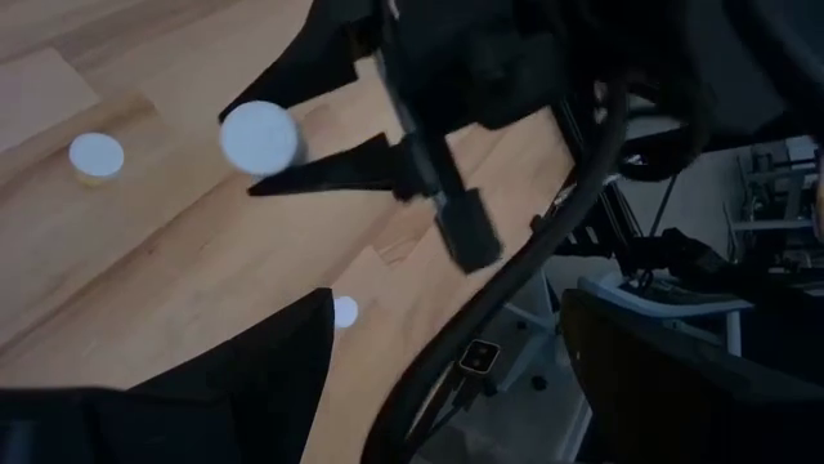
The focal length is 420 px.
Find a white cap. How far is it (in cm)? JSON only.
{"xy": [259, 129], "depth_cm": 18.8}
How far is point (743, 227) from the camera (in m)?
4.491
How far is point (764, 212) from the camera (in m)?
4.786
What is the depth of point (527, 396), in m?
2.040
